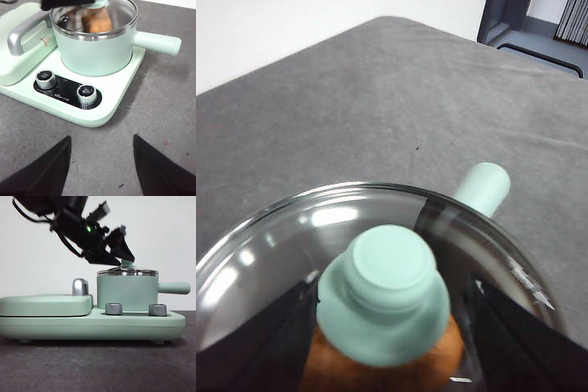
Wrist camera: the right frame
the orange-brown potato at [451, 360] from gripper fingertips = 0.045 metres
